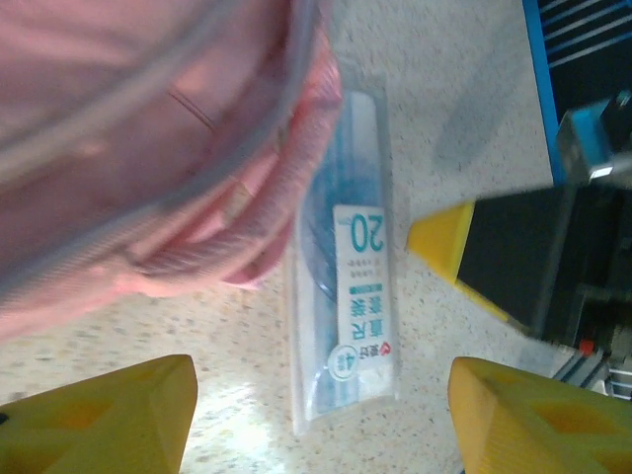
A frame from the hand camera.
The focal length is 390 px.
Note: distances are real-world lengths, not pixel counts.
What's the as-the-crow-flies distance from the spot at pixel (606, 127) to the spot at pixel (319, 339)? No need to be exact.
Somewhere around 0.19 m.
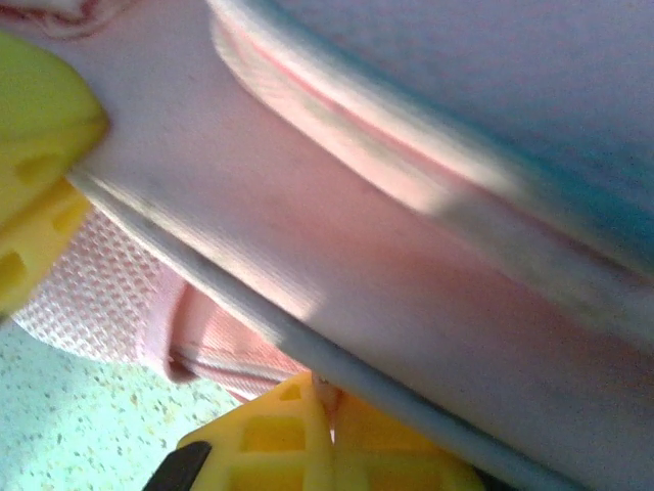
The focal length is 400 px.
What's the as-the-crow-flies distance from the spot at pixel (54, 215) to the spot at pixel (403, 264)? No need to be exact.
Somewhere around 0.06 m.
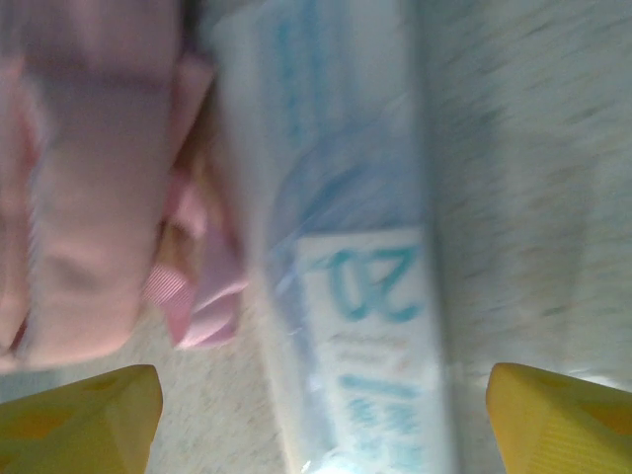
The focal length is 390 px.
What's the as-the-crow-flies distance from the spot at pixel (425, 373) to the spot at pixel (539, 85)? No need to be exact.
Somewhere around 0.10 m.
